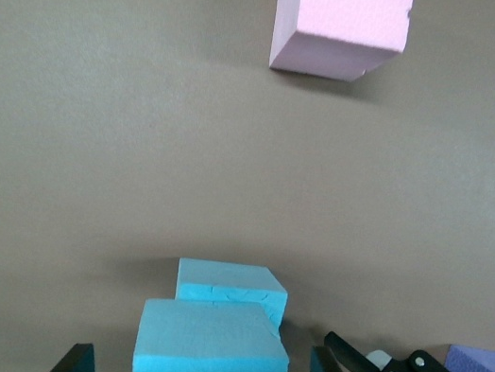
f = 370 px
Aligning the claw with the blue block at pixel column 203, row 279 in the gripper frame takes 2 mm left and 25 mm up.
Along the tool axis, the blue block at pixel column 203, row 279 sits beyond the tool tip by 35 mm.
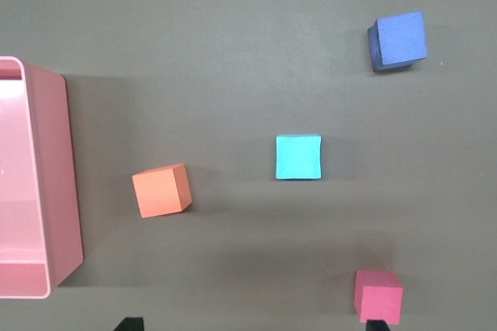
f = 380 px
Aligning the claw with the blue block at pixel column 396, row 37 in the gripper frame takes 160 mm right and 225 mm up.
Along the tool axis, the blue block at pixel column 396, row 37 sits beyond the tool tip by 337 mm.
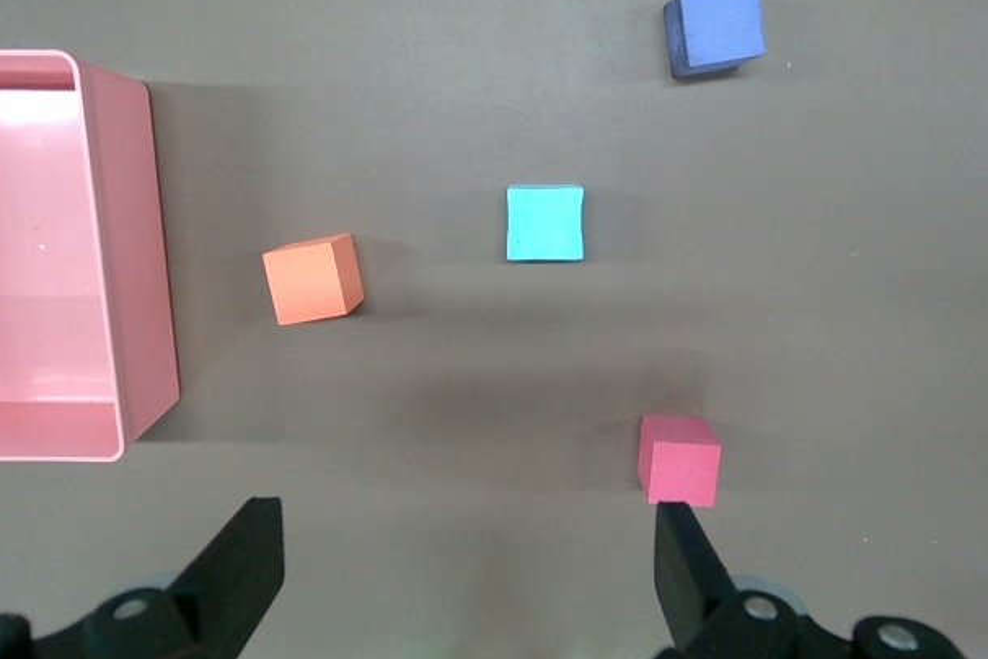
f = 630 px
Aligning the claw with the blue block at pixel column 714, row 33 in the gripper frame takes 164 mm right and 218 mm up.
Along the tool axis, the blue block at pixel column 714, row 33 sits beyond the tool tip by 334 mm.
